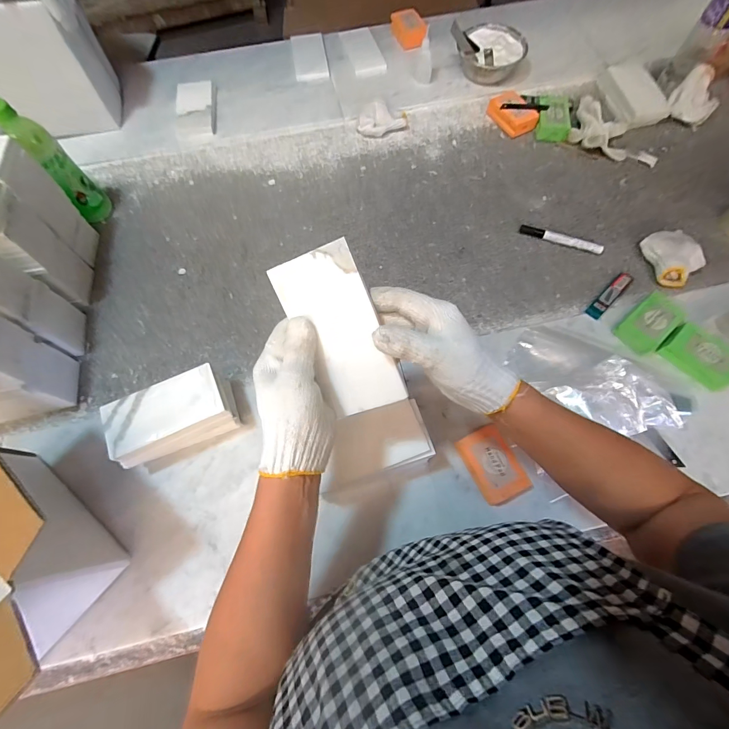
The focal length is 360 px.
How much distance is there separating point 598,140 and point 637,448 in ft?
2.197

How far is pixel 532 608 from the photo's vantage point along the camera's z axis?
8.07 inches

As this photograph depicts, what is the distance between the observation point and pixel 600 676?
0.169 metres

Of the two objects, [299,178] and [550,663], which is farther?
[299,178]

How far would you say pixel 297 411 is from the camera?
0.292 metres

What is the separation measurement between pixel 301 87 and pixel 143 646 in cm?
107.1

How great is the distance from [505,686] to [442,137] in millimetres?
889

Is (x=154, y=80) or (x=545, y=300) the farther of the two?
(x=154, y=80)

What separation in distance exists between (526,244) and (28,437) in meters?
0.880

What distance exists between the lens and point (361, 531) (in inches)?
19.37

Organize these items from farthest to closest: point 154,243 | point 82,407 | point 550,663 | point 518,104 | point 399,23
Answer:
point 399,23 → point 518,104 → point 154,243 → point 82,407 → point 550,663

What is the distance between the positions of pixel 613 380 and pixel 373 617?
45.7 cm

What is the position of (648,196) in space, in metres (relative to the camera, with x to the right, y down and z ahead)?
(0.547, -0.324, 0.700)

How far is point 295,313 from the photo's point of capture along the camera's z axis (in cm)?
32.0

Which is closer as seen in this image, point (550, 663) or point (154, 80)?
point (550, 663)

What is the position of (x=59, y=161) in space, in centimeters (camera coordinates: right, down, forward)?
(-50.9, -33.8, 60.6)

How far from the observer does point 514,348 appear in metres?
0.574

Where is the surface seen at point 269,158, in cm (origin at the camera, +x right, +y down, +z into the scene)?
(-20.0, -43.7, 76.9)

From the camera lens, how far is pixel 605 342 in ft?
1.876

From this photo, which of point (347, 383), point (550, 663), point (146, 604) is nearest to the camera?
point (550, 663)

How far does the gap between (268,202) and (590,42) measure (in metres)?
0.913

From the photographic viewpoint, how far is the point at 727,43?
79.7cm

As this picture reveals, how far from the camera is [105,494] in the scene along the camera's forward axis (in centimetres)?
51.8
